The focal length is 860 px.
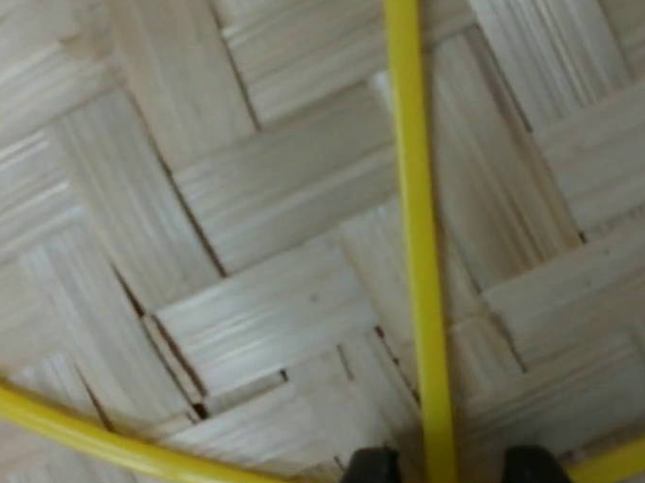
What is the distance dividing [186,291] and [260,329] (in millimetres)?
12

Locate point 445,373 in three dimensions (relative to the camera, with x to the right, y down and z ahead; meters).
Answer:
(0.017, 0.019, 0.120)

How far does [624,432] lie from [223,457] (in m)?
0.060

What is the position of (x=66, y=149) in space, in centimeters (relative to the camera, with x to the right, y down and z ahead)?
(-3.4, -1.2, 12.2)

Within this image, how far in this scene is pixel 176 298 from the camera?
0.416ft

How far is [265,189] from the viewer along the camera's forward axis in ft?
0.391

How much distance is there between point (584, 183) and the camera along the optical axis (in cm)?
11.3

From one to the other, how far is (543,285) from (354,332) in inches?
1.08

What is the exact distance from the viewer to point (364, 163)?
11.6cm

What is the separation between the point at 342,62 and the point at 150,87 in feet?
0.083

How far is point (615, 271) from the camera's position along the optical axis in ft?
0.379

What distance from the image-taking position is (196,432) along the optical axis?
0.131 metres

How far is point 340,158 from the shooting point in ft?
0.382

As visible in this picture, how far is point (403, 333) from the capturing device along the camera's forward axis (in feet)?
0.399

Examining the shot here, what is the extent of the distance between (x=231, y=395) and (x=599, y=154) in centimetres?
6.3

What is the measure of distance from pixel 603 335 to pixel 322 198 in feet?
0.143

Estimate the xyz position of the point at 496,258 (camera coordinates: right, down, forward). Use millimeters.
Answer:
(24, 2, 117)

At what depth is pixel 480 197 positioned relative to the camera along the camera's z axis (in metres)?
0.115
